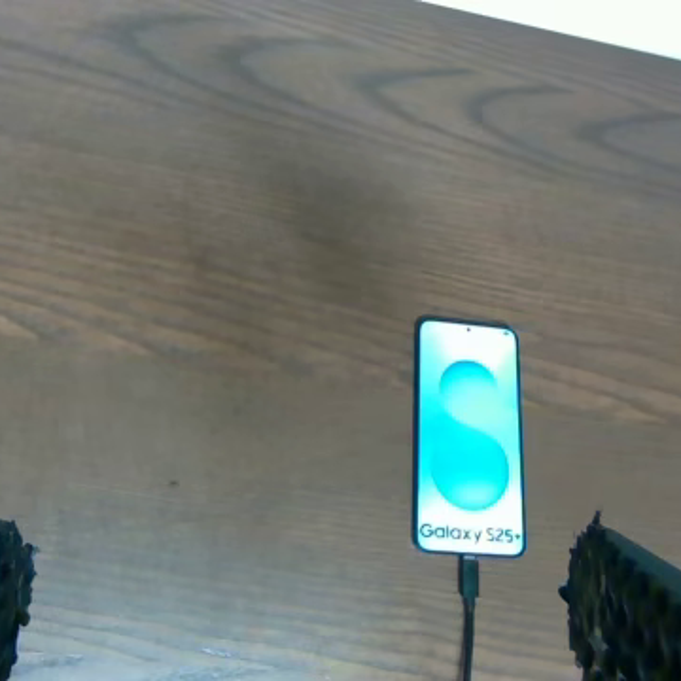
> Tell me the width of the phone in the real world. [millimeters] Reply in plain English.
Side to side, the width of the phone is about 76 mm.
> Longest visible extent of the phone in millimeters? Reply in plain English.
The longest visible dimension of the phone is 156 mm.
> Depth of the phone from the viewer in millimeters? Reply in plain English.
Measured from the camera, the phone is 399 mm away.
